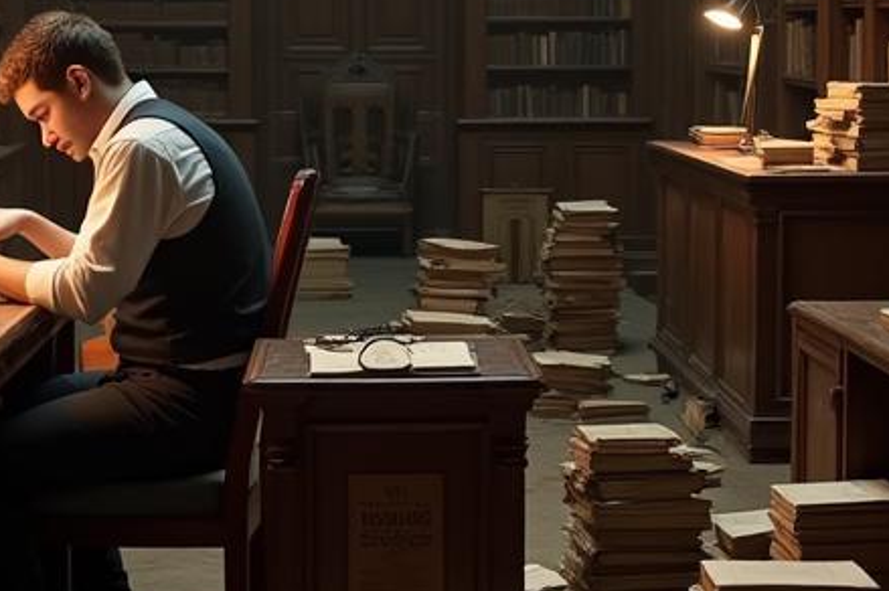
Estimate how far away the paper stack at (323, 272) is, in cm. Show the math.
Edges: (326, 236), (326, 300)
Actual span ≈ 32.1 cm
Span in pixels = 300 − 236 = 64 px
Focal length ≈ 1970 px
Depth = focal length × actual span ÷ span in pixels = 1970 × 32.1 ÷ 64 = 988.1 cm
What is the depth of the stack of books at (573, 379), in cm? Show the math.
Edges: (536, 369), (613, 369)
Actual span ≈ 28.7 cm
Span in pixels = 613 − 536 = 77 px
Depth = focal length × actual span ÷ span in pixels = 1970 × 28.7 ÷ 77 = 734.3 cm
